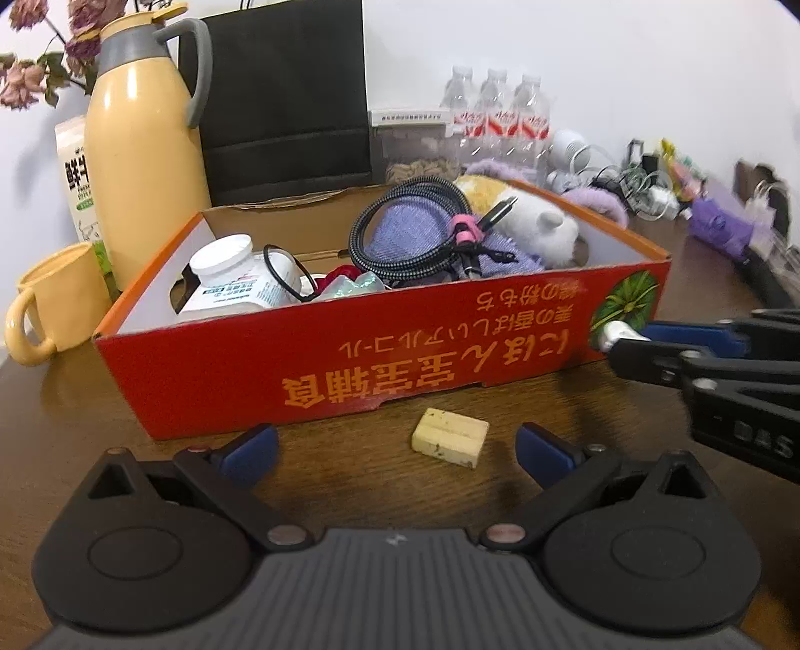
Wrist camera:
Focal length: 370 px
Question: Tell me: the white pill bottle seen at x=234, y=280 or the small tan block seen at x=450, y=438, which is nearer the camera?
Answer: small tan block

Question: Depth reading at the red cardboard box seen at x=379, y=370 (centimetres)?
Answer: 17.1

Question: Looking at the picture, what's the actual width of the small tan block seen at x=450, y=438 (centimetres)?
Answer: 3.1

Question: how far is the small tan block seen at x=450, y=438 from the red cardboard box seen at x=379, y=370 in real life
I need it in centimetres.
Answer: 4.4

